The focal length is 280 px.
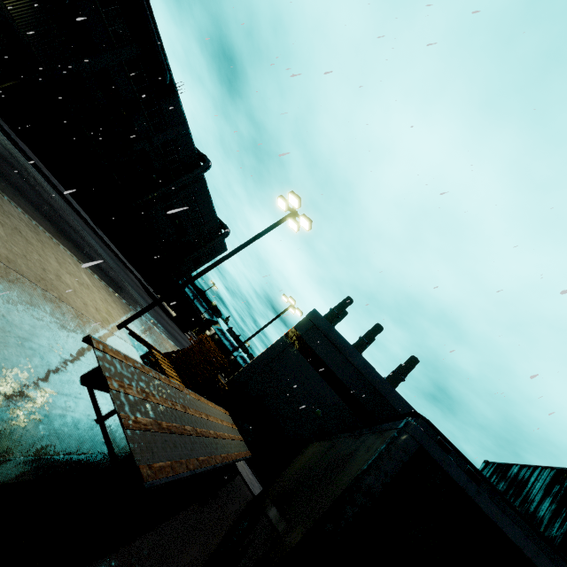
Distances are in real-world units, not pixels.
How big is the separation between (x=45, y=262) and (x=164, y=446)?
8.47m

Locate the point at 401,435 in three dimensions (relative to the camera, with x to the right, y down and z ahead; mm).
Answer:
(1089, 1400, 2611)

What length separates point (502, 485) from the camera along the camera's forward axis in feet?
28.6

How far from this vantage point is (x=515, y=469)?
877 centimetres

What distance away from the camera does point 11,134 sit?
71.1 ft

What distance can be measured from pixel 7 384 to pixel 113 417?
2743 millimetres

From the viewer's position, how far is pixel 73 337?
737 centimetres

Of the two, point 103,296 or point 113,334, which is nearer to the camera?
point 113,334

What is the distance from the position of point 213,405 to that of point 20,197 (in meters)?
13.1

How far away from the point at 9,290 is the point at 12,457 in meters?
4.15

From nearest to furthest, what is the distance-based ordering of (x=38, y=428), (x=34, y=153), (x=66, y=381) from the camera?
1. (x=38, y=428)
2. (x=66, y=381)
3. (x=34, y=153)

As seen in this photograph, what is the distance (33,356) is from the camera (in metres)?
5.29

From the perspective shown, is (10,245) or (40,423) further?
(10,245)

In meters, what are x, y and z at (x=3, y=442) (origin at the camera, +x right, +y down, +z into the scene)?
(-3.50, 1.99, 3.55)

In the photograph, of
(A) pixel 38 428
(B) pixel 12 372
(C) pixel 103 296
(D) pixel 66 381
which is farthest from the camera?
(C) pixel 103 296

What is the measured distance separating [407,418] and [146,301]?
32.0m

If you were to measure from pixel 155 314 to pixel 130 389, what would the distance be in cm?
2855

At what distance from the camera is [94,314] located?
1019 centimetres

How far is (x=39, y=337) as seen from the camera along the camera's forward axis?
593cm

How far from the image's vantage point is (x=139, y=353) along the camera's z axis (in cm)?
1231

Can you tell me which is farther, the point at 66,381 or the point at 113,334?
the point at 113,334

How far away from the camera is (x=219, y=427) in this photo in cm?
887

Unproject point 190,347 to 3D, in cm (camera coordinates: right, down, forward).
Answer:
(-467, 321, 1418)
